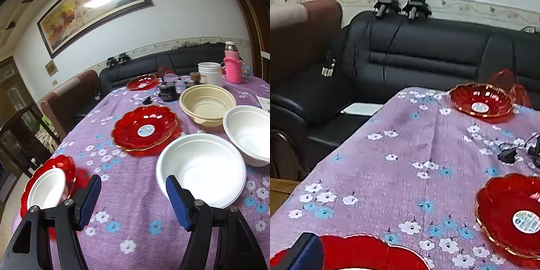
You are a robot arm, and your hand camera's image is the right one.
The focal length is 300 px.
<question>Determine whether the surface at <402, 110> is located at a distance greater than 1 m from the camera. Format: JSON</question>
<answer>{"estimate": false}</answer>
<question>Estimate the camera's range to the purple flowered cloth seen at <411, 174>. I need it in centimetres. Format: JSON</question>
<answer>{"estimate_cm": 48.0}</answer>
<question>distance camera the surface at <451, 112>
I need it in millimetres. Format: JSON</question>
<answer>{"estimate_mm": 700}</answer>
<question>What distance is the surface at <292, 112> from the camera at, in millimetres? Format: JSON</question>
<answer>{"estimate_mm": 1300}</answer>
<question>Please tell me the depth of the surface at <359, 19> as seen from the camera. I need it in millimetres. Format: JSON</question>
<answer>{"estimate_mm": 1665}</answer>
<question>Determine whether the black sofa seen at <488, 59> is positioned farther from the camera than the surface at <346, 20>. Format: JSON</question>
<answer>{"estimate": false}</answer>
